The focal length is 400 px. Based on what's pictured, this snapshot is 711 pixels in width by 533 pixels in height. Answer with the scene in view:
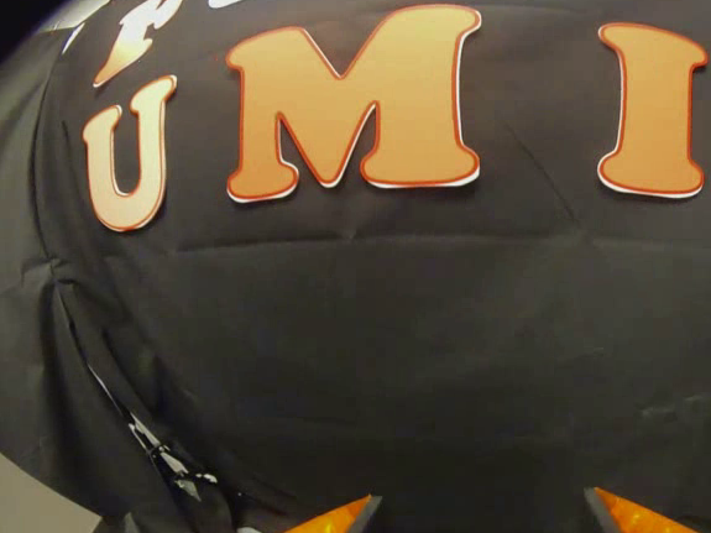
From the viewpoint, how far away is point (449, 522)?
2.397 ft

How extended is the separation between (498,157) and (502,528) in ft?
2.904

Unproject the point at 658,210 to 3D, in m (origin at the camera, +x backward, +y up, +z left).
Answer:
(-0.455, 0.115, -0.411)

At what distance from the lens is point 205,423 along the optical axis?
3.085 ft

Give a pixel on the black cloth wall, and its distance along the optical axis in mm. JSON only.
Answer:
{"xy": [486, 353], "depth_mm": 587}

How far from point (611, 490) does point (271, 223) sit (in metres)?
0.877

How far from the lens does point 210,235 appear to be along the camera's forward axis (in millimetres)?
678

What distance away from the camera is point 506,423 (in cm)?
61.0

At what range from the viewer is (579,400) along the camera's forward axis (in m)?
0.558

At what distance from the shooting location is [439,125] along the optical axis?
20.52 inches

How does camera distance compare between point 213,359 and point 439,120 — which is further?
point 213,359

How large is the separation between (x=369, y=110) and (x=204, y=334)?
54.7 centimetres

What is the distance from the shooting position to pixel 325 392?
708 mm

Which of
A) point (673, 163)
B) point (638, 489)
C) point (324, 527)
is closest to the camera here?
point (324, 527)

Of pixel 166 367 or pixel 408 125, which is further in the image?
pixel 166 367

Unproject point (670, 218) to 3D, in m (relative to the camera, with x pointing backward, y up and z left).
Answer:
(-0.450, 0.105, -0.433)

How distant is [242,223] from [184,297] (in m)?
0.228

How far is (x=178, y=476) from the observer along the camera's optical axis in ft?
3.375
